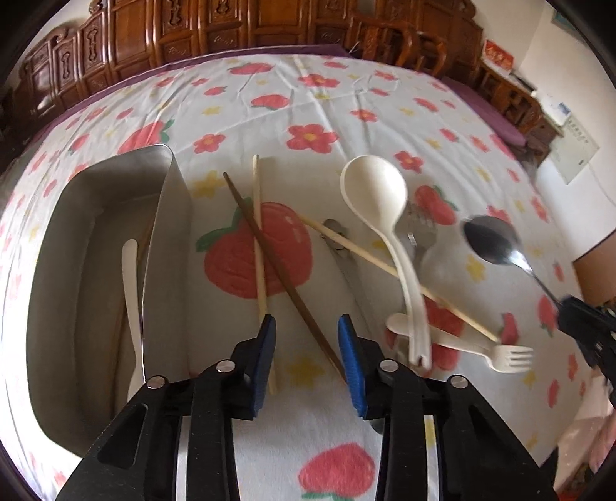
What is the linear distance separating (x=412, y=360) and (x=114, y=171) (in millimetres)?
266

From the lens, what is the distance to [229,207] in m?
0.178

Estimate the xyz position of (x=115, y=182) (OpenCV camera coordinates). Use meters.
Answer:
(-0.166, -0.070, 0.146)

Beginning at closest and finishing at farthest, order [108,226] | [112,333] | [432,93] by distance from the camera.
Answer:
[112,333]
[108,226]
[432,93]

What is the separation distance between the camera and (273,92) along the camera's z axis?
0.888 ft

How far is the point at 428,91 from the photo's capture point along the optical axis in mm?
359

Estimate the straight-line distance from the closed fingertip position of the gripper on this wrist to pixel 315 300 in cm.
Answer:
2.5

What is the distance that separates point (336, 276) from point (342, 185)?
2.78 inches

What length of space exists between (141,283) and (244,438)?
128mm

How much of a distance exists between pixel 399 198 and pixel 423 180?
0.071 m

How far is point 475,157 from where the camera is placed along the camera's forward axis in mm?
262

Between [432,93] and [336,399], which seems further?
[432,93]

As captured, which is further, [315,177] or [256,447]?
[315,177]

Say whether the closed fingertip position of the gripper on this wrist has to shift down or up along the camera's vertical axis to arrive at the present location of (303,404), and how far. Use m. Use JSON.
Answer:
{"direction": "down", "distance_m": 0.051}

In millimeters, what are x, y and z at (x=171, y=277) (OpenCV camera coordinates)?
(-80, 9, 122)

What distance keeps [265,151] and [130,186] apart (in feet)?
0.433

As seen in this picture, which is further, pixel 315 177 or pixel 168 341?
pixel 315 177

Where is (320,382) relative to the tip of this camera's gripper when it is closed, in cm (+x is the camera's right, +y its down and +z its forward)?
(0.8, 3.8, 0.0)

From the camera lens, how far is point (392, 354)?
14.1 centimetres

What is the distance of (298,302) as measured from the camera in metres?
0.151

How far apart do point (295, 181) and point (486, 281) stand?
19.8 cm

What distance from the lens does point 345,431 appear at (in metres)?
0.118

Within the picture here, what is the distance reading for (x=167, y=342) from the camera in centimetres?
10.3

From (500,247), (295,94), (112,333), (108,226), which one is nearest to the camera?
(500,247)

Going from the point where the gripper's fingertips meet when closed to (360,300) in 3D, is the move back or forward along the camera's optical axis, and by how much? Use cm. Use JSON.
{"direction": "forward", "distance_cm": 2.5}

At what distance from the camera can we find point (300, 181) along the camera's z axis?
0.196 meters

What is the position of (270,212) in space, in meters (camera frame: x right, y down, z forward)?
(-0.029, -0.038, 0.179)
